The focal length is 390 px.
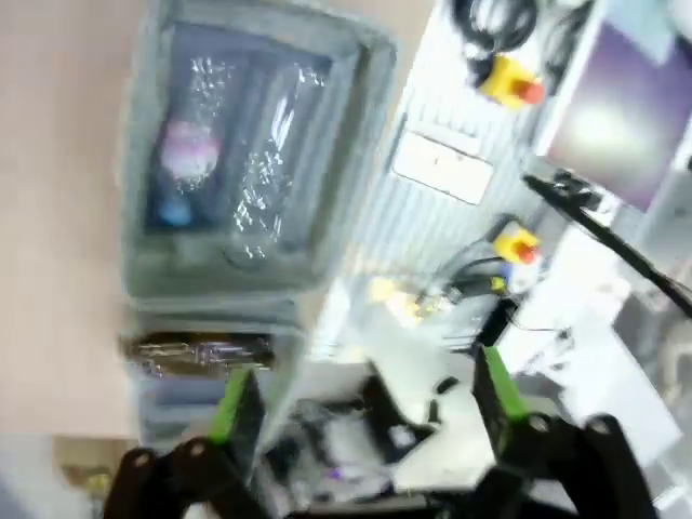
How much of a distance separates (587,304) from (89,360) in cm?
109.7

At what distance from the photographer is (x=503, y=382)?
11.5 cm

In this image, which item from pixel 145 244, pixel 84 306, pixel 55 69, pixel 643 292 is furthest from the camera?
pixel 643 292

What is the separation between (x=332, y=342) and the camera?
2.710ft

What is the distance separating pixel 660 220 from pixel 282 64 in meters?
0.98

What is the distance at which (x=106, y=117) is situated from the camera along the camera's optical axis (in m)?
0.31

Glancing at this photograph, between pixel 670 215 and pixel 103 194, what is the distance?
1177mm

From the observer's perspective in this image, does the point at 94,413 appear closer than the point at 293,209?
No

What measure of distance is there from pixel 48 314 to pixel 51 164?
0.20 meters

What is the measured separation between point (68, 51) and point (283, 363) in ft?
1.57

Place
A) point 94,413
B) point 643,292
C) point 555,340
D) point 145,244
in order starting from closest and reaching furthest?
point 145,244, point 94,413, point 643,292, point 555,340

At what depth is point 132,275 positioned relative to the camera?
328mm

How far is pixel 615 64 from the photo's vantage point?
570 mm

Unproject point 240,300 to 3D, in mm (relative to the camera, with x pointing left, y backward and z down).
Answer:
(104, -374, 34)

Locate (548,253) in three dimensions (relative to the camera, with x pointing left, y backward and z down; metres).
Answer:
(-0.434, -0.767, -0.026)

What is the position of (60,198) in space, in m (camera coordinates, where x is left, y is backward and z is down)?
(0.305, -0.335, -0.072)

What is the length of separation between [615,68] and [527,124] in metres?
0.24

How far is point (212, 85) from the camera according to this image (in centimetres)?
33.7

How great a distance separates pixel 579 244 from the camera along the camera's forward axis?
759 millimetres

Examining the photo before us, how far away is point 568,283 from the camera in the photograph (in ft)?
2.69

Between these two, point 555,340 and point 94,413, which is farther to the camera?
point 555,340

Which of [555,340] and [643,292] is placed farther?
[555,340]

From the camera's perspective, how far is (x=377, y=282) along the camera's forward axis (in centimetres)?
76.7
